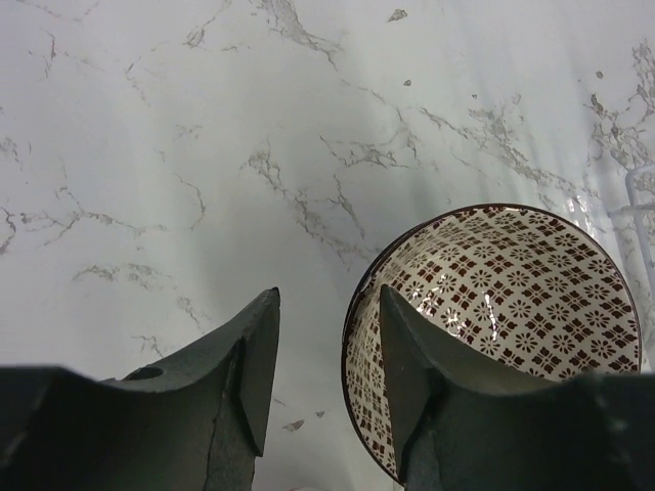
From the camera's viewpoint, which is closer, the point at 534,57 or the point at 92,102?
the point at 92,102

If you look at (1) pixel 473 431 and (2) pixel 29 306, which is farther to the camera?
(2) pixel 29 306

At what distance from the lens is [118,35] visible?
20.7cm

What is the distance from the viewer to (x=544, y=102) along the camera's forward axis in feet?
0.762

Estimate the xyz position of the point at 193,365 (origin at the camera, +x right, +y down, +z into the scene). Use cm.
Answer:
(-2.7, 2.3, 7.8)

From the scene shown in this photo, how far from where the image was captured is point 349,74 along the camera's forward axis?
22.0cm

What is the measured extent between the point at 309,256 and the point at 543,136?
0.503ft

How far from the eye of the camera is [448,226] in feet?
0.493

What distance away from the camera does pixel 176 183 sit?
0.211 m

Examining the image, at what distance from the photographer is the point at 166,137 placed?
210 mm

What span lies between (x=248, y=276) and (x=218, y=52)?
0.121 metres

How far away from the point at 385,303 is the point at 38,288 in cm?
18.4

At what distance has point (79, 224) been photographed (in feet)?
0.674

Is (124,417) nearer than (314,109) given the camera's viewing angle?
Yes

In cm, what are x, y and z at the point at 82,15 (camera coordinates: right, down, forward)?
(-13.0, -11.9, 20.5)

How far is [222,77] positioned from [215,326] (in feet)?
0.437

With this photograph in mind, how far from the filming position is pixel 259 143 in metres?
0.215

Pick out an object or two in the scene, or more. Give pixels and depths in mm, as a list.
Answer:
- beige lattice bowl (491,327): 199 mm
